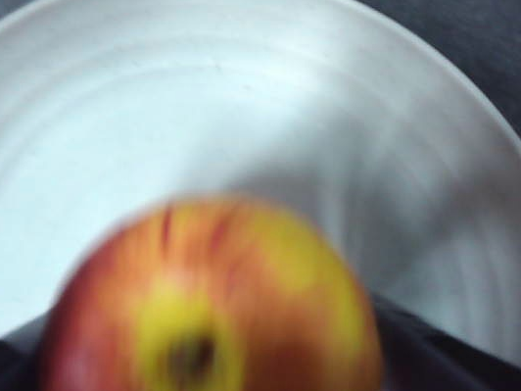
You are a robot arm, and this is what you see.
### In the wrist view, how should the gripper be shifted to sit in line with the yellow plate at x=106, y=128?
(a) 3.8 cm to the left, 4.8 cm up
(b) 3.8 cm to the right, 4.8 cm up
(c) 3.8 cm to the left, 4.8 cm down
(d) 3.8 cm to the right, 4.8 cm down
a

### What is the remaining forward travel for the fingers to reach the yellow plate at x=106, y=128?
1.9 cm

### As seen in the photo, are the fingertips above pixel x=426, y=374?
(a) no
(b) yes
b

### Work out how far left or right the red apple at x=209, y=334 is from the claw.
0.4 cm to the left

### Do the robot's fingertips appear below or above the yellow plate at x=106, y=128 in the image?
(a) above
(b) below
b

